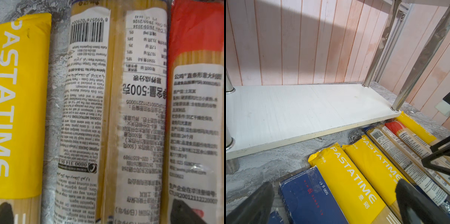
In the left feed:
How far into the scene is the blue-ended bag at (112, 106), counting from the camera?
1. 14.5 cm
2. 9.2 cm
1

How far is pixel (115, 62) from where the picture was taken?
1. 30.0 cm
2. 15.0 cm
2

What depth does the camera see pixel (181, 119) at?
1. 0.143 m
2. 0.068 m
1

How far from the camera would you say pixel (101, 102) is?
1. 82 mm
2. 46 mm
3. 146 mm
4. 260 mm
3

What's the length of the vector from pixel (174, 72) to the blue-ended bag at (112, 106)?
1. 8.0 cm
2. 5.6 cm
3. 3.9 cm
2

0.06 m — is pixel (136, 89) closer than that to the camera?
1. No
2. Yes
1

